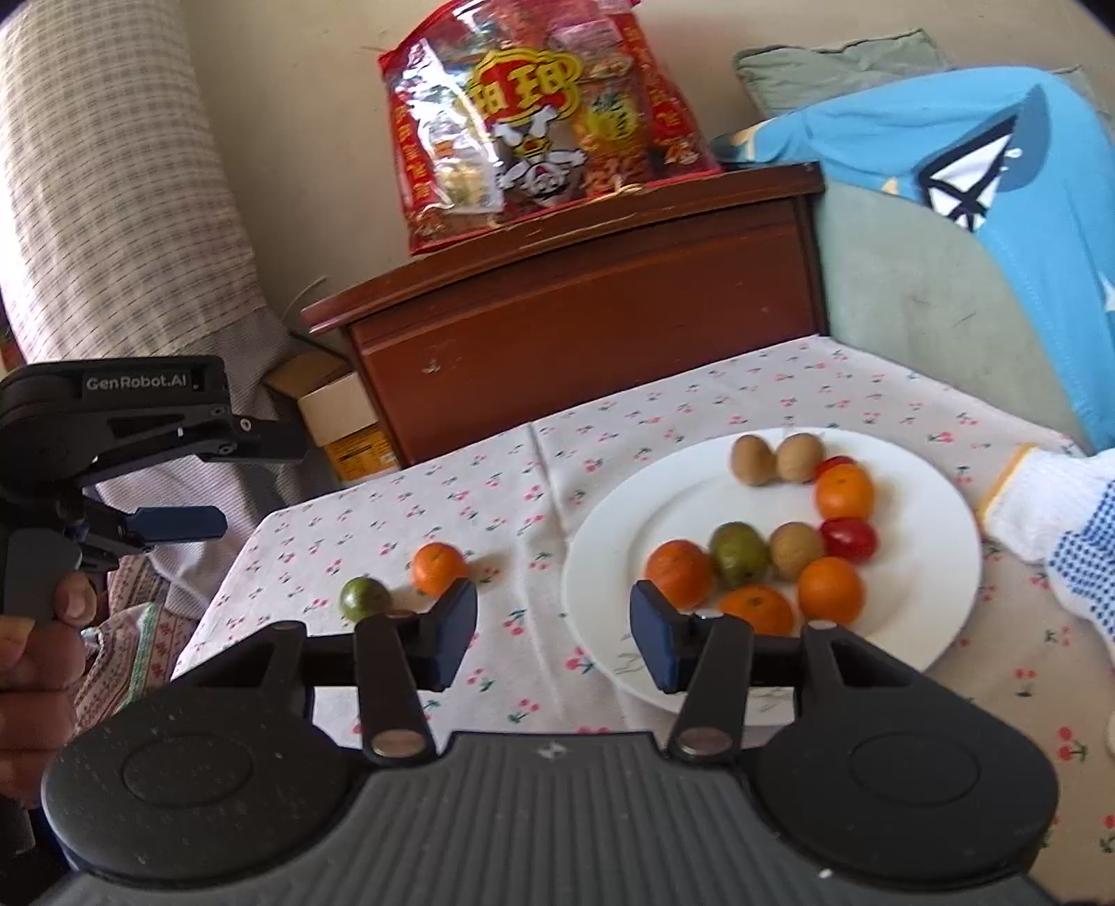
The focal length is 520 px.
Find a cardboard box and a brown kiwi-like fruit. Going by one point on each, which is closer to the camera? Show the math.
Cardboard box: pixel (339, 413), depth ≈ 61.0 cm
Brown kiwi-like fruit: pixel (752, 461), depth ≈ 27.1 cm
Depths: 27.1 < 61.0
Closer: brown kiwi-like fruit
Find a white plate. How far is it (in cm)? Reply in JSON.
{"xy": [923, 573], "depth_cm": 18.0}
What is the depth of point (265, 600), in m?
0.340
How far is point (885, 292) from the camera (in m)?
0.346
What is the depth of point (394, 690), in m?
0.068
